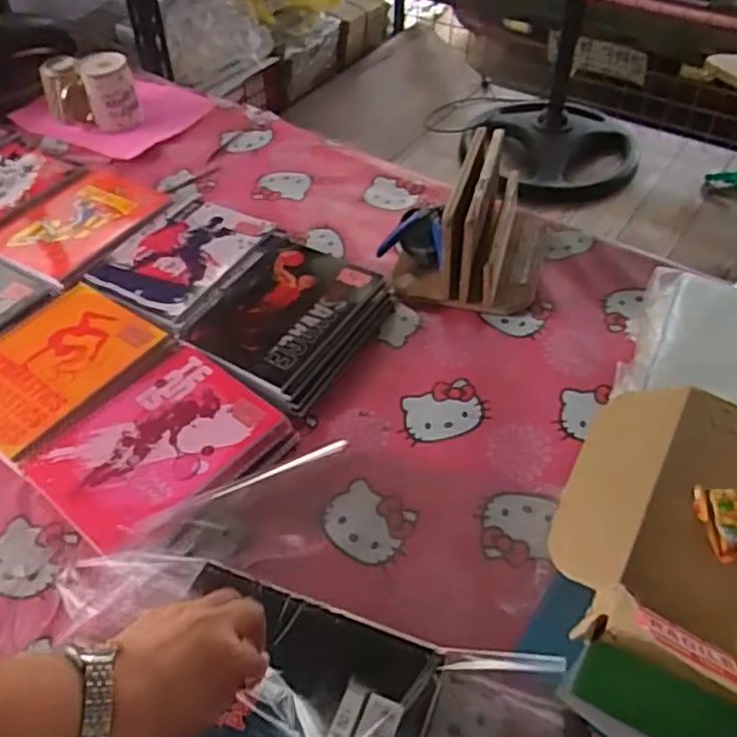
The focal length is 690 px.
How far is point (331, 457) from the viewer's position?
0.649 metres

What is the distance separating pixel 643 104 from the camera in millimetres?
1641

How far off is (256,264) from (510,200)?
12.26 inches

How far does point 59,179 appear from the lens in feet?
3.125

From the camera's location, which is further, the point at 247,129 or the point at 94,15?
the point at 94,15

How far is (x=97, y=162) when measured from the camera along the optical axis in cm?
101.0

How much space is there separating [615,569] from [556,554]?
49mm

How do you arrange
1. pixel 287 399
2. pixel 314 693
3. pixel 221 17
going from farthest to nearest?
pixel 221 17, pixel 287 399, pixel 314 693

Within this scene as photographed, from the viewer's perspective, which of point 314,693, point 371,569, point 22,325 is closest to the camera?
point 314,693

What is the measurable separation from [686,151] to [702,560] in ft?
4.505

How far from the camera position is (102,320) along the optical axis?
75.7cm

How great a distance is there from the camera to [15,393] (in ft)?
2.278

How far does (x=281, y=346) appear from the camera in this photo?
723mm

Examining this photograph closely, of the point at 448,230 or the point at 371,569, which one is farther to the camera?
the point at 448,230

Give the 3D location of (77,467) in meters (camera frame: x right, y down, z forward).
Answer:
(-0.265, 0.090, 0.633)

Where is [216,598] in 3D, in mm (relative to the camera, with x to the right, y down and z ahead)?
(-98, 149, 449)

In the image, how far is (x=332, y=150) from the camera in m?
1.017

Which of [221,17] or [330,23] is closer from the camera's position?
[221,17]

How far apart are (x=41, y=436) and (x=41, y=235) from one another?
1.067 ft

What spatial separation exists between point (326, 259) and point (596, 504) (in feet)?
1.398

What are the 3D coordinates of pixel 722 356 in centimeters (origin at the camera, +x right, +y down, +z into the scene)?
(31.9, -1.0, 62.5)

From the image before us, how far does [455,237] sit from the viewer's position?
0.729 m

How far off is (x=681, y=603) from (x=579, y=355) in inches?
12.65
